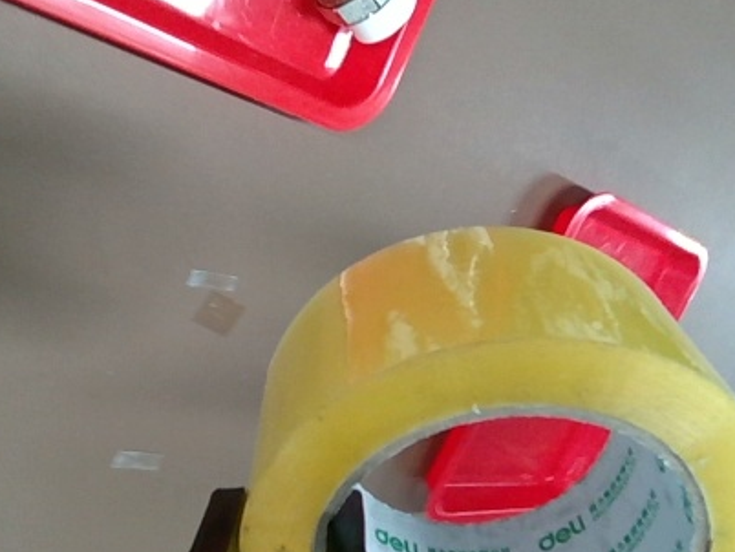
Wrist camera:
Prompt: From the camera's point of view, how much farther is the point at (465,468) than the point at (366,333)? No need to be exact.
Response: 49 centimetres.

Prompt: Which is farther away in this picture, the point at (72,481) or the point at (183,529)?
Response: The point at (183,529).

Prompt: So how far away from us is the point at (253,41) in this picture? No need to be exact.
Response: 39 centimetres.

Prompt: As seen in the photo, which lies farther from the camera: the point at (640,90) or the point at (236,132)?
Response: The point at (640,90).

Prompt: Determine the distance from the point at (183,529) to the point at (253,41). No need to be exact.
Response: 35 centimetres.

